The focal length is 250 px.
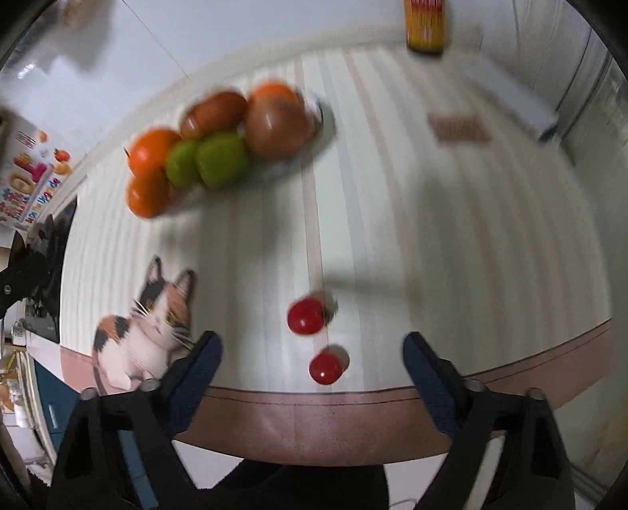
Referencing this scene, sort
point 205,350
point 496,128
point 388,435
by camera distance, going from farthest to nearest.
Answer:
1. point 496,128
2. point 388,435
3. point 205,350

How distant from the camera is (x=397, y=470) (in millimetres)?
557

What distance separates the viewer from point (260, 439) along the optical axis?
0.182 meters

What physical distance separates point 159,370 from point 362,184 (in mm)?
306

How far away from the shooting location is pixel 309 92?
0.288 metres

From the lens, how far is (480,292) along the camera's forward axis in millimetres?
177

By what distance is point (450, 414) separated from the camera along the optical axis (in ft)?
0.194

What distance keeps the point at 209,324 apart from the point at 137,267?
0.509 feet

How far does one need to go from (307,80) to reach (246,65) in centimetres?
12.9

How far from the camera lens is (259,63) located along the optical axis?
32.3 cm

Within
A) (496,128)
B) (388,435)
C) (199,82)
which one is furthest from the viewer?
(199,82)

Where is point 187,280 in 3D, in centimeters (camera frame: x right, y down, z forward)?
(-14.0, 2.7, 24.7)

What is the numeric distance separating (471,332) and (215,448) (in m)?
0.278

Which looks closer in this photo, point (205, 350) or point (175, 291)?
point (205, 350)

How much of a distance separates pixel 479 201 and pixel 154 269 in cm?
37.6

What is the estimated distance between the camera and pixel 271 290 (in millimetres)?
221

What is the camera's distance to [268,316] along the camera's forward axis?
0.215 metres

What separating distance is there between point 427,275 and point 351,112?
0.675 feet

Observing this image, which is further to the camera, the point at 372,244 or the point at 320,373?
the point at 372,244

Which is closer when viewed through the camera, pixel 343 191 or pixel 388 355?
pixel 388 355

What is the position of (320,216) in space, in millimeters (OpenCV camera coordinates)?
(6, -36, 230)

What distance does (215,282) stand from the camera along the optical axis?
238 millimetres

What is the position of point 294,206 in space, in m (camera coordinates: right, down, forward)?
(-0.019, -0.048, 0.240)
